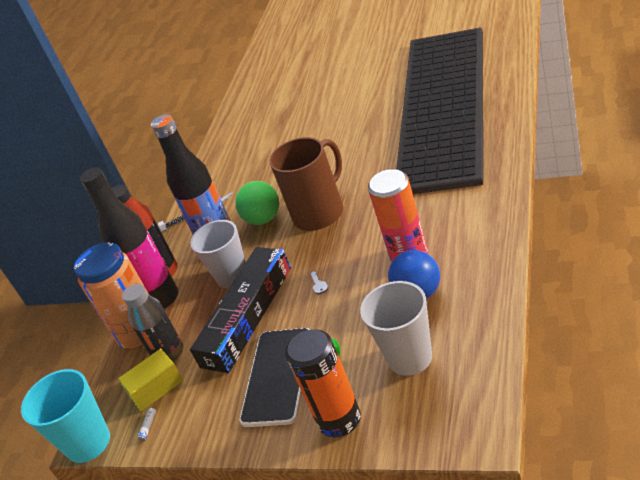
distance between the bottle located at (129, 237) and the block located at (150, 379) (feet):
0.6
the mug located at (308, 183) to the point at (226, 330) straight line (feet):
0.8
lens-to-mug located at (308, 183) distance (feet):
4.2
